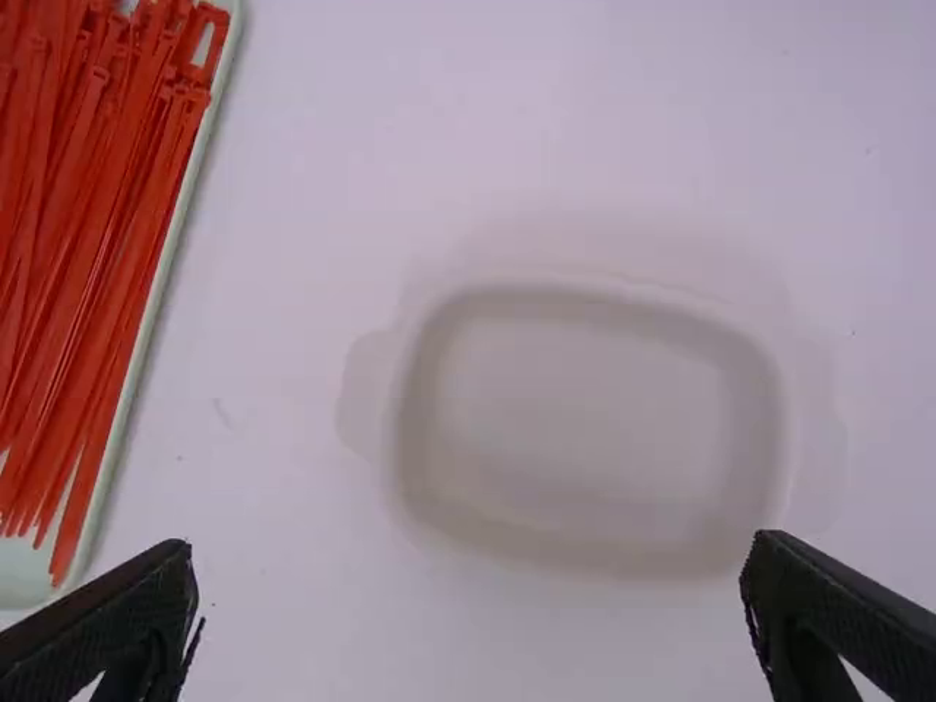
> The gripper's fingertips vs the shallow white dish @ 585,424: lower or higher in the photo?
Lower
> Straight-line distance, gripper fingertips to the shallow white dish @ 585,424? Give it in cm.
Approximately 22.3 centimetres
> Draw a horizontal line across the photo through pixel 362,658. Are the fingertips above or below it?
Above
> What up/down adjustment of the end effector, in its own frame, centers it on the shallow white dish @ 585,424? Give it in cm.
Down by 9.5 centimetres
